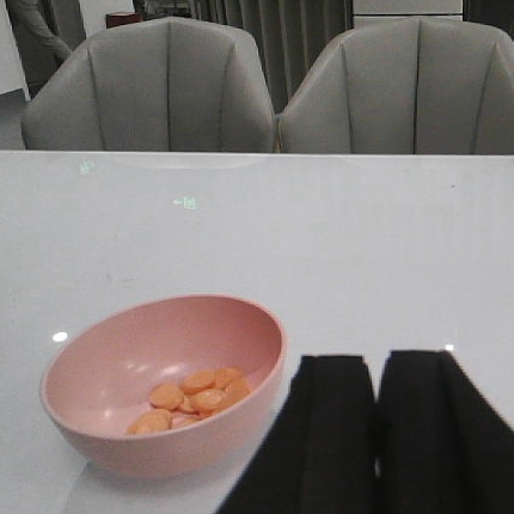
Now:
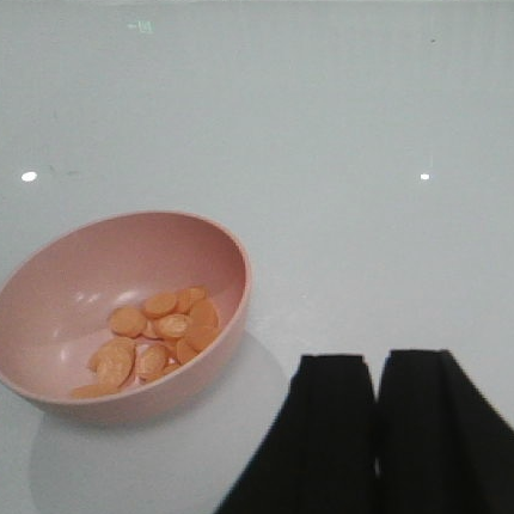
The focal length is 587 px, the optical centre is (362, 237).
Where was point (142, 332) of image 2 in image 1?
[179, 406]
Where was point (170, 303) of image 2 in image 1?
[208, 379]
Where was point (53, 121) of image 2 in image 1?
[113, 237]
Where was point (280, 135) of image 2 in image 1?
[314, 252]
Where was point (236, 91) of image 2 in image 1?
[276, 218]
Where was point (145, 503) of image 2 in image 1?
out of view
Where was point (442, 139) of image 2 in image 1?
[463, 259]
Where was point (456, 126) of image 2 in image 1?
[475, 249]
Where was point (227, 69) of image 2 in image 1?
[270, 202]
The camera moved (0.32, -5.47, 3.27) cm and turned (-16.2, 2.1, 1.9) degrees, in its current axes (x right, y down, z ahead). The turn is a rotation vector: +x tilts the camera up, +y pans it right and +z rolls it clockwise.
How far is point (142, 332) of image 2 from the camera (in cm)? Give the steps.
Match in image 1: (179, 406)
Lens distortion: small
With the camera's turn undone = (179, 406) rotated by (16.2, -2.1, -1.9) degrees = (166, 243)
Shift in y = 243 - 332 = -89 px
Pixels from centre = 243 - 237 = 6 px
Depth = (focal length * move down - pixels from centre * move ahead) / shift = (587 * (-5.47) - 6 * 3.27) / (-89) = (-3210.89 - 19.62) / (-89) = -3230.51 / (-89) = 36.3 cm
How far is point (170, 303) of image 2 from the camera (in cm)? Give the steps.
Match in image 1: (208, 379)
Lens distortion: small
With the camera's turn undone = (208, 379) rotated by (16.2, -2.1, -1.9) degrees = (191, 216)
Shift in y = 216 - 303 = -87 px
Pixels from centre = 216 - 237 = -21 px
Depth = (focal length * move down - pixels from centre * move ahead) / shift = (587 * (-5.47) - (-21) * 3.27) / (-87) = (-3210.89 - (-68.67)) / (-87) = -3142.22 / (-87) = 36.1 cm
